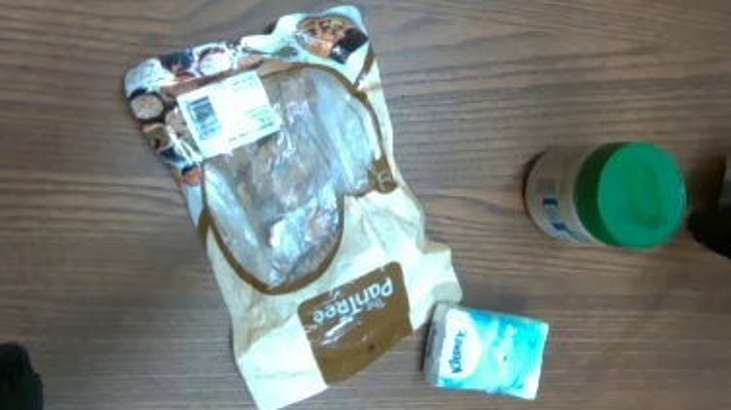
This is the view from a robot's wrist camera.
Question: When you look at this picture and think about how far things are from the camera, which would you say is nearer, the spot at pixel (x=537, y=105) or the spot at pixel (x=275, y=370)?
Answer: I'd say the spot at pixel (x=275, y=370).

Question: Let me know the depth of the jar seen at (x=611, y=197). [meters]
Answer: Close to 0.377 m.

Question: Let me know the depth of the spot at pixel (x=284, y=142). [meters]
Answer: The depth is 0.377 m.

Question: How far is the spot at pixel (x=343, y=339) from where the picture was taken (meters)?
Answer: Depth: 0.398 m.

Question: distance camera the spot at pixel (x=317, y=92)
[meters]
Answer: 0.384 m from the camera.

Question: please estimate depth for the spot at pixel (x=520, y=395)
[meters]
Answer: About 0.427 m from the camera.

